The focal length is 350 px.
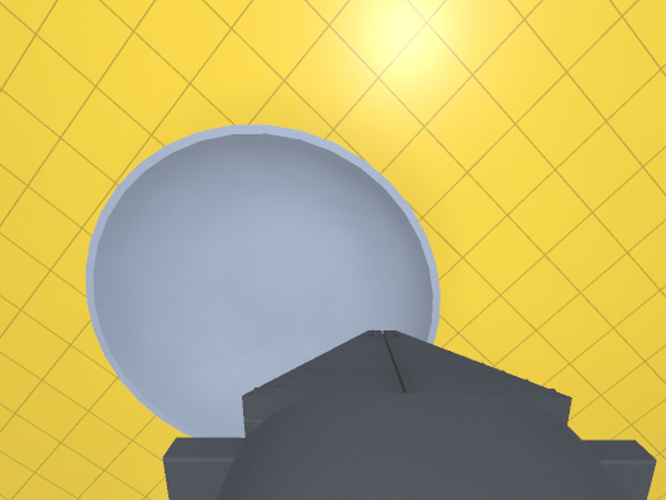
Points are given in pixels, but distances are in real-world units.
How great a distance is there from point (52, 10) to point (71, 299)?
13.1 cm

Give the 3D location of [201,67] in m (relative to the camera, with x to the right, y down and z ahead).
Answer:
(-0.057, -0.079, 0.161)

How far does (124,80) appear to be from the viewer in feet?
0.539

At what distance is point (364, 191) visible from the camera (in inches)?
5.71

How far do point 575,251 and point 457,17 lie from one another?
0.123m

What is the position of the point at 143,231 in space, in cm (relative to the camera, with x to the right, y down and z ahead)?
(-7.9, -0.8, 15.3)

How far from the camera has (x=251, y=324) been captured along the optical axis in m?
0.183

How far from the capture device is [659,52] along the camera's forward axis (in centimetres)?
15.0

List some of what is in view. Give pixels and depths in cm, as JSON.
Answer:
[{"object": "bowl", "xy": [248, 268], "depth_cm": 17.7}]

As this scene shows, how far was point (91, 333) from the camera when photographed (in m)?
0.193

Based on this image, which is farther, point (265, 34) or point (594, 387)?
point (594, 387)

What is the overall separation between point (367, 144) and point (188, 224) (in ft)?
0.295

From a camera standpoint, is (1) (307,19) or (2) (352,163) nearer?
(2) (352,163)

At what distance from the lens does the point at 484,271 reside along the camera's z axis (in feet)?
0.575

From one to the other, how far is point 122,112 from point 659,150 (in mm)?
248

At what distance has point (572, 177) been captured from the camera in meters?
0.163

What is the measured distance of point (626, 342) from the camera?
18.0cm

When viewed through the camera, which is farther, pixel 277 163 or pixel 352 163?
pixel 277 163
